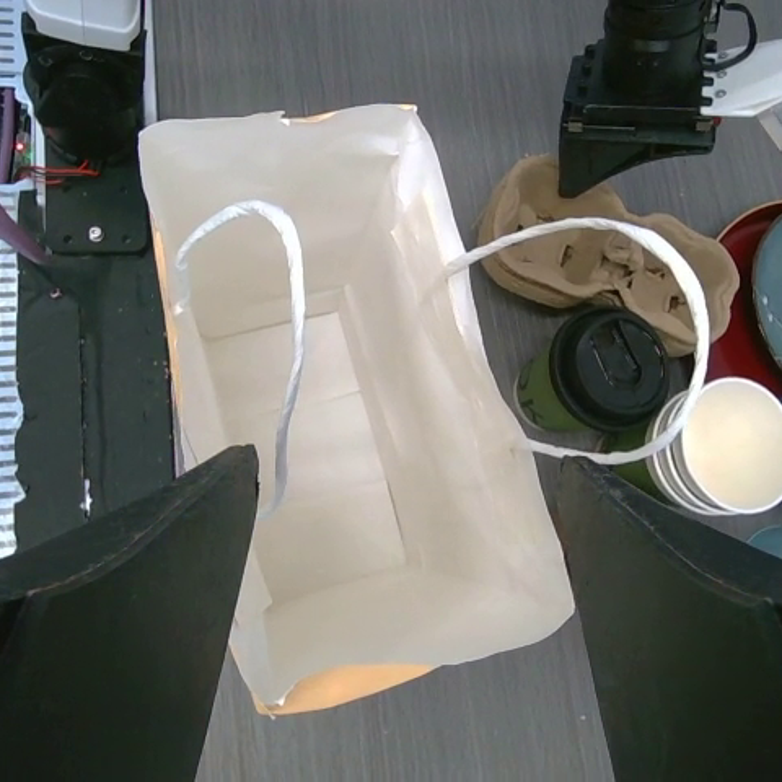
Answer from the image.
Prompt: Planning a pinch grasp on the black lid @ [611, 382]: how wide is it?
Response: The black lid @ [611, 382]: about 8.0 centimeters.

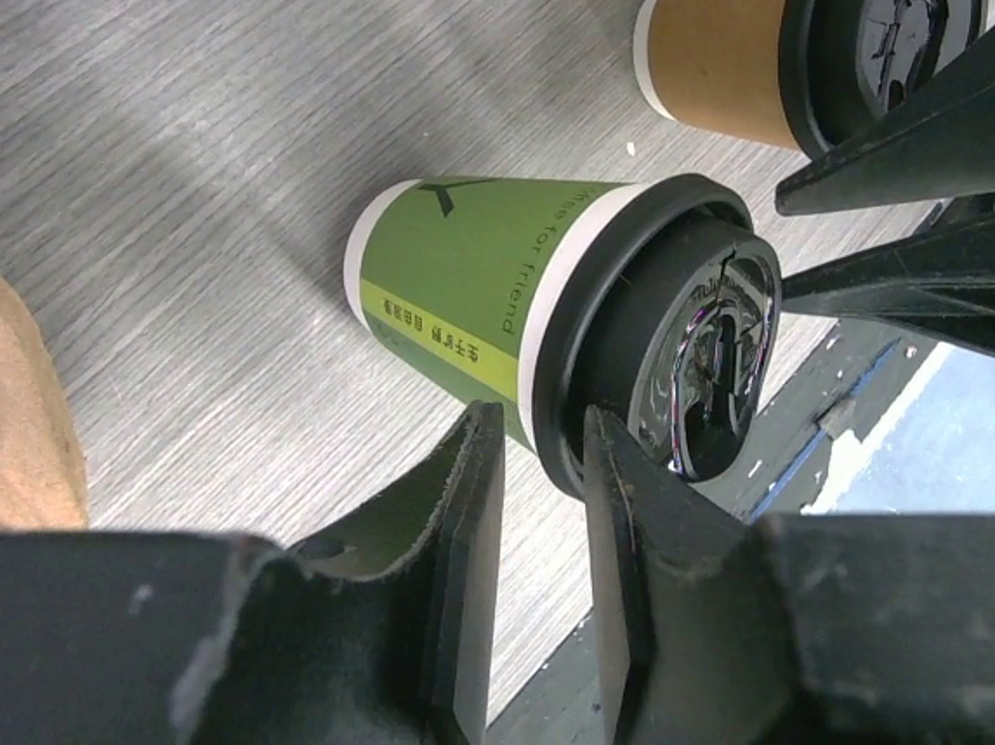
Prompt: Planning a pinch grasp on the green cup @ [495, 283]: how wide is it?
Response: The green cup @ [495, 283]: about 8.0 centimeters.

